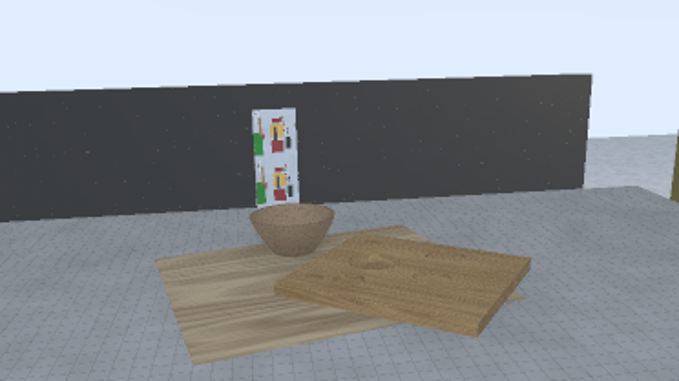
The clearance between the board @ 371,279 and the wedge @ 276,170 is 86 millimeters.
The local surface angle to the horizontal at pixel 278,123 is 90 deg.
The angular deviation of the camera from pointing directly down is 76 deg.
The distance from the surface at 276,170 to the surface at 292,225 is 70 millimeters.
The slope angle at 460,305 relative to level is 0 deg.
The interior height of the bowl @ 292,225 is 35 millimeters.
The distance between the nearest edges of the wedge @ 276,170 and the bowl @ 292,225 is 17 millimeters.
